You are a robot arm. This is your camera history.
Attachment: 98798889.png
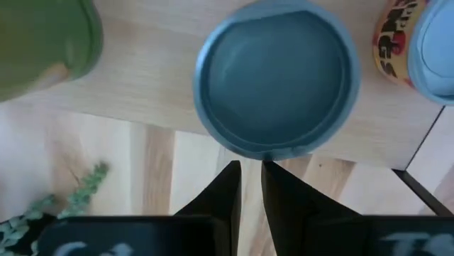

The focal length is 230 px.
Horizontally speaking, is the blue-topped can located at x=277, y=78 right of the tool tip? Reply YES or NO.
YES.
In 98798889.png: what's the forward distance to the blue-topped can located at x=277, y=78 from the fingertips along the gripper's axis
About 2.0 cm.
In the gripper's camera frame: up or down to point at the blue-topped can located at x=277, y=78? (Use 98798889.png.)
It's up.
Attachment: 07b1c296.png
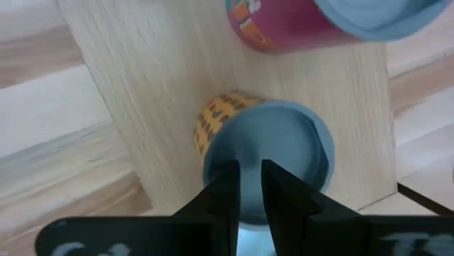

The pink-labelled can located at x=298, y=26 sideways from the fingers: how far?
Something like 1.6 cm to the right.
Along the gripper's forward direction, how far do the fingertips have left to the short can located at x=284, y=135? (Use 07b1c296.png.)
1.2 cm more.
